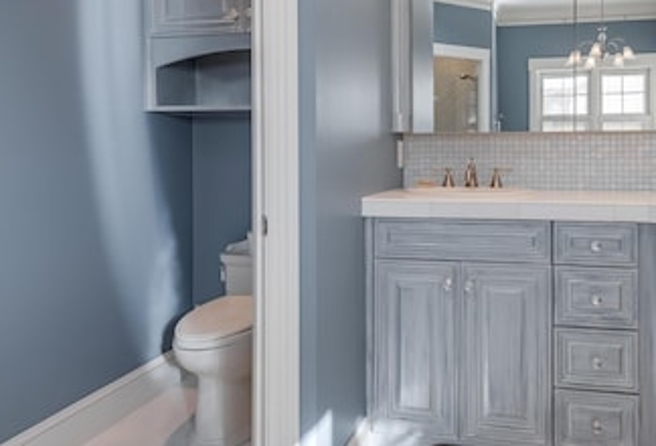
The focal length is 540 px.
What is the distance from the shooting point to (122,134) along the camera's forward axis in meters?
2.53

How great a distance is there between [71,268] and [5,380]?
0.42 m

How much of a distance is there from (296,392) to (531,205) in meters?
0.93

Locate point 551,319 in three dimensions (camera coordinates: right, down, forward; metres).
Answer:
(0.78, 0.33, 1.81)

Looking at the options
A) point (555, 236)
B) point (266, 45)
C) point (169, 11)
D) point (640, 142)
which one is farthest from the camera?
point (169, 11)

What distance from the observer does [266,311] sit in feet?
5.22

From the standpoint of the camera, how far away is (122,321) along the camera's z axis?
263 cm

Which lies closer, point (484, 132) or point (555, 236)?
point (555, 236)

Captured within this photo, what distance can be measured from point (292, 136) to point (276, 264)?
0.35 meters

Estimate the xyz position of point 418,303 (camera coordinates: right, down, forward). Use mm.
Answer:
(338, 279, 1975)

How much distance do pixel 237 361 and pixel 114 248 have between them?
77 cm

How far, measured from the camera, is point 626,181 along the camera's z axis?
7.21 feet

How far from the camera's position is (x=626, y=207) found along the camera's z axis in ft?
5.43

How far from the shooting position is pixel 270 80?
1.49 m

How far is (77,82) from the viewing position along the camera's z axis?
90.9 inches

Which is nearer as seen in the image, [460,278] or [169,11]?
[460,278]

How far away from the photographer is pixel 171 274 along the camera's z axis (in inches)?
114

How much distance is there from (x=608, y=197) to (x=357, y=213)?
93 centimetres

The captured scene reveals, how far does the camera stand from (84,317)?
2449 millimetres

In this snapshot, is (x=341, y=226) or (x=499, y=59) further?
(x=499, y=59)

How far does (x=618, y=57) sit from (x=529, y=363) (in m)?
1.24

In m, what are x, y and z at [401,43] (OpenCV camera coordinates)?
(0.32, -0.77, 2.22)

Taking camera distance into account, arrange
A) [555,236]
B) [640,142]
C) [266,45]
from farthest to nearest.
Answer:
[640,142] → [555,236] → [266,45]
